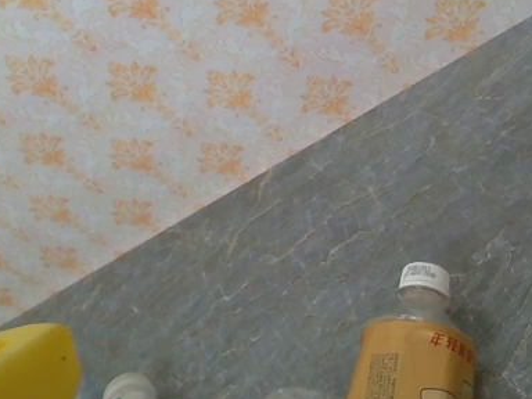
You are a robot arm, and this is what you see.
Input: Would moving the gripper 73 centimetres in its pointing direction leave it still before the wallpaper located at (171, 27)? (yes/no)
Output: No.
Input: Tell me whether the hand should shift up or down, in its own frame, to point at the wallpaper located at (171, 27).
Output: Down.
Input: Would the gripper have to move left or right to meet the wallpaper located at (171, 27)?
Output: Left.
